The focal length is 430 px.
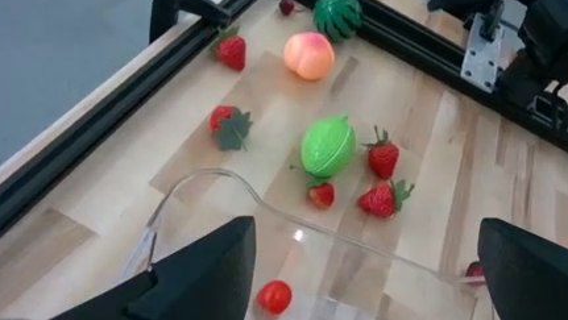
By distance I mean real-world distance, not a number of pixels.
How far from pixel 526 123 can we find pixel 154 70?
0.469 meters

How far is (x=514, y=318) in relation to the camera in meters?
0.085

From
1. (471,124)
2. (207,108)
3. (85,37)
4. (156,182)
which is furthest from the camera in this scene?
(85,37)

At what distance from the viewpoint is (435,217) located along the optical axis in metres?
0.425

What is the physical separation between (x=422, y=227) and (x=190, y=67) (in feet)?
0.947

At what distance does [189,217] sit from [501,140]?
0.400m

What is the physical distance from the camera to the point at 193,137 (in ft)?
1.335

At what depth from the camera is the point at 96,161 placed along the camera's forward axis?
0.369 metres

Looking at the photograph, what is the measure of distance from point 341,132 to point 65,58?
1.386 m

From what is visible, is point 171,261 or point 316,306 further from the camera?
point 316,306

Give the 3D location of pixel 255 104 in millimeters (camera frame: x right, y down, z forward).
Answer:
(-29, -58, 451)

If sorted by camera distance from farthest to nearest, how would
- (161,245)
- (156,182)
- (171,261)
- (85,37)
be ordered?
(85,37) > (156,182) > (161,245) > (171,261)

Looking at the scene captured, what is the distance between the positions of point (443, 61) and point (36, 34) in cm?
146.4

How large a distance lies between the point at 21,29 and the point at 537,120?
162.6cm

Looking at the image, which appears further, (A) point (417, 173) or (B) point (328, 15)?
(B) point (328, 15)

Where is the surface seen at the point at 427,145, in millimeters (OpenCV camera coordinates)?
(168, -17, 483)

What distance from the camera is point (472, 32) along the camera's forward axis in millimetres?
617

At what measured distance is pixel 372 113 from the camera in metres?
0.490

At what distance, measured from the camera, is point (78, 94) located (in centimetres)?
143.3

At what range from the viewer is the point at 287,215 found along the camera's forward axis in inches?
15.10

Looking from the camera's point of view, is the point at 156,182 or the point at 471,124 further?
the point at 471,124

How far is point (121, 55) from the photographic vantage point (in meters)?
1.572

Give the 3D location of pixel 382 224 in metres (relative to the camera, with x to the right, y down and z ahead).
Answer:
(0.096, 0.062, 0.403)
